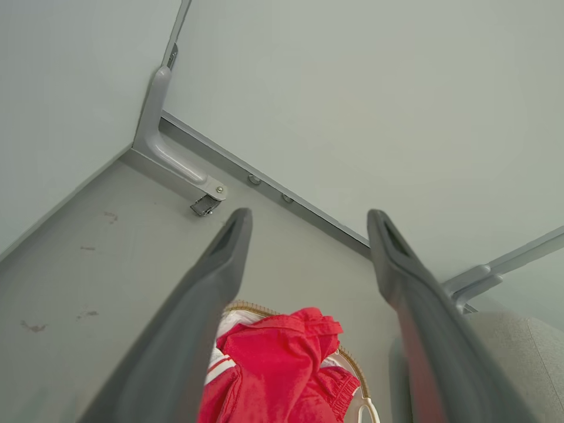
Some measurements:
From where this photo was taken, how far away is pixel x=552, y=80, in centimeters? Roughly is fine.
44 cm
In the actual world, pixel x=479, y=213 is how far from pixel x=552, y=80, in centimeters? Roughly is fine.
32 cm
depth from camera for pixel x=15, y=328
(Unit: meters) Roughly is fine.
0.40 m
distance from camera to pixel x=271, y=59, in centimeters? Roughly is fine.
53 cm
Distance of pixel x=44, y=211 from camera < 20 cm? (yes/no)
no
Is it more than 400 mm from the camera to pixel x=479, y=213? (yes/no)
yes
